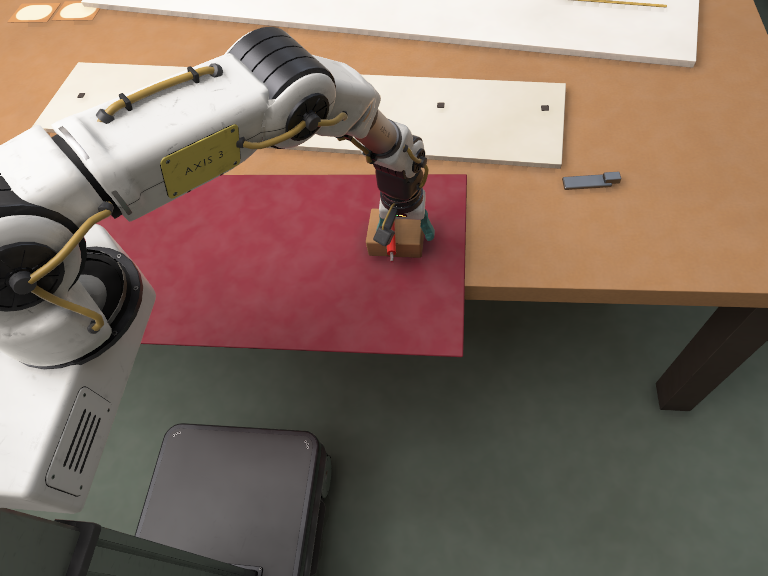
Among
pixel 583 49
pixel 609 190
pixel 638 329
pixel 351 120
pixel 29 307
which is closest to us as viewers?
pixel 29 307

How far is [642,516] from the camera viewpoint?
4.667ft

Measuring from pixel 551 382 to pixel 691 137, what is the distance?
781 mm

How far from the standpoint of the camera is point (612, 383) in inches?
63.36

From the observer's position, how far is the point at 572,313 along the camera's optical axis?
173.8 centimetres

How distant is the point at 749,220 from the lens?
3.292ft

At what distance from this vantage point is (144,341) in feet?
3.268

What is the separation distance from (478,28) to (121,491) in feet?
5.154

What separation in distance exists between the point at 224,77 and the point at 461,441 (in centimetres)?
129.7

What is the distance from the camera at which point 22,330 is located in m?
0.431

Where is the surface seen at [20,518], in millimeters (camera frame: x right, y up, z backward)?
(-370, -234, -568)

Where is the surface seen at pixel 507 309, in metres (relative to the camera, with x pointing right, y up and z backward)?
(0.391, -0.068, -1.768)

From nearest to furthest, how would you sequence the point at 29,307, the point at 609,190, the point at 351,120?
the point at 29,307 < the point at 351,120 < the point at 609,190

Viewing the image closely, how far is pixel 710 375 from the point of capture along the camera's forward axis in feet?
4.379

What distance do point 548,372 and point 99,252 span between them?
1374 millimetres

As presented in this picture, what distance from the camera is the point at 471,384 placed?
1.652 m

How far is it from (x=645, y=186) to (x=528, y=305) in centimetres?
74.5

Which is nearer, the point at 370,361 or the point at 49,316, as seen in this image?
the point at 49,316

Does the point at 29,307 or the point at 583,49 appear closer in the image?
the point at 29,307

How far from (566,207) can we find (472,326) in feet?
2.445

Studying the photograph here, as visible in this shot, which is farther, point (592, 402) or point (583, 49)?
point (592, 402)

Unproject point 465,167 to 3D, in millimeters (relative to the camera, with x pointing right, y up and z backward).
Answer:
(166, 246, -1139)

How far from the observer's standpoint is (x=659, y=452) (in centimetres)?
149.8
